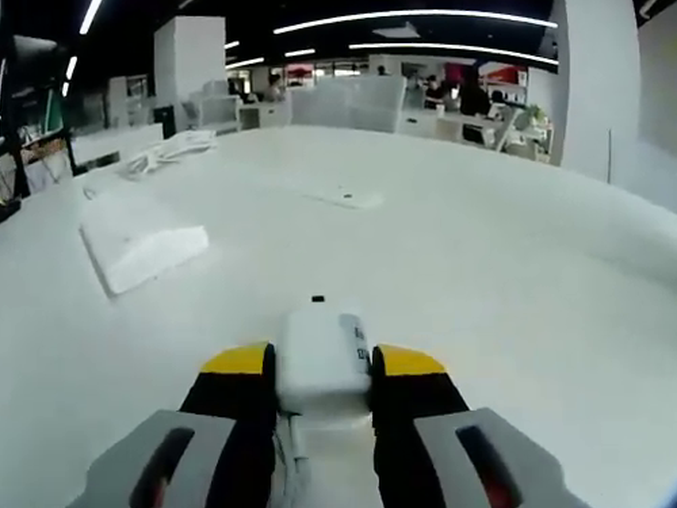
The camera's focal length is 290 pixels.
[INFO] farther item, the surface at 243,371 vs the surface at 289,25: the surface at 289,25
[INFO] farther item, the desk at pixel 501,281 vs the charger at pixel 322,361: the desk
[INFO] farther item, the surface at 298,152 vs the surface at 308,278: the surface at 298,152
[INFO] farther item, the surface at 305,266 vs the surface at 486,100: the surface at 486,100
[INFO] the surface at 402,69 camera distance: 413.9 cm
